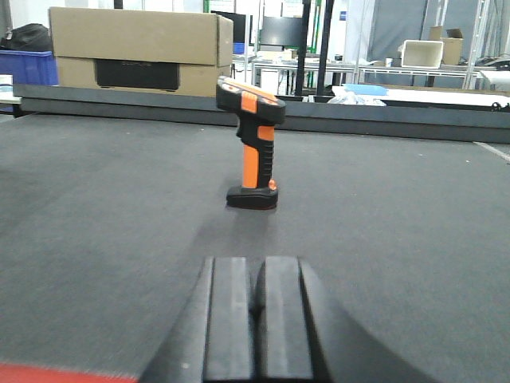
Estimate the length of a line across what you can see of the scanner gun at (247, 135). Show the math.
Real size ≈ 17.9 cm
Edges: (243, 208), (251, 86)
Size in the image = sqrt((251 - 243)^2 + (208 - 86)^2) = 122 px
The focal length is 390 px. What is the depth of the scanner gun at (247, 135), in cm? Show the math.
Distance from the camera = focal length * real size / size in the image = 390 * 17.9 / 122 = 57.2 cm
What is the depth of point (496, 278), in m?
0.440
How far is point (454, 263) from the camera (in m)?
0.465
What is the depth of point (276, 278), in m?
0.103
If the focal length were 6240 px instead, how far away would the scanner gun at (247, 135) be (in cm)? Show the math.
Distance from the camera = focal length * real size / size in the image = 6240 * 17.9 / 122 = 915.5 cm
